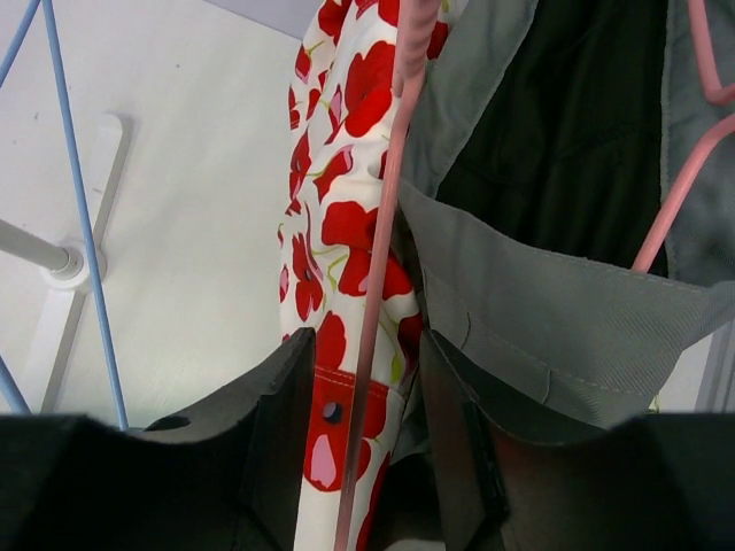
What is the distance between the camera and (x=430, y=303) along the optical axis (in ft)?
0.69

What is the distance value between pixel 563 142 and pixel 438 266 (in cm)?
9.4

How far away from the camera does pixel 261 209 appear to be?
52.8 cm

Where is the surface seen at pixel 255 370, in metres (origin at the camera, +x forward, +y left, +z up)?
(0.106, 0.027, -0.021)

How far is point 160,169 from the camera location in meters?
0.53

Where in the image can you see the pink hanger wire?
[377,272]

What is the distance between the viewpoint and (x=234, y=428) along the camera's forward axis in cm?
7.0

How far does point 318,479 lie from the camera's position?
194mm

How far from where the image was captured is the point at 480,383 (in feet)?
0.31

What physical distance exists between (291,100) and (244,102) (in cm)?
20.7

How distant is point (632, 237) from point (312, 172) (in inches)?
6.48

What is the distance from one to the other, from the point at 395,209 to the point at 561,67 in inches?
4.45

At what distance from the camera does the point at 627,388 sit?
14.0 cm

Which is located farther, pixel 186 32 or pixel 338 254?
pixel 186 32

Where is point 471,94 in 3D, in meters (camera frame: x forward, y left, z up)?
(0.249, -0.055, 0.103)

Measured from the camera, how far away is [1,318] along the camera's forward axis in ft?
1.58

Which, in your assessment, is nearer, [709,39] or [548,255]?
[548,255]

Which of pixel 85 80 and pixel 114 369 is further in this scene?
pixel 85 80
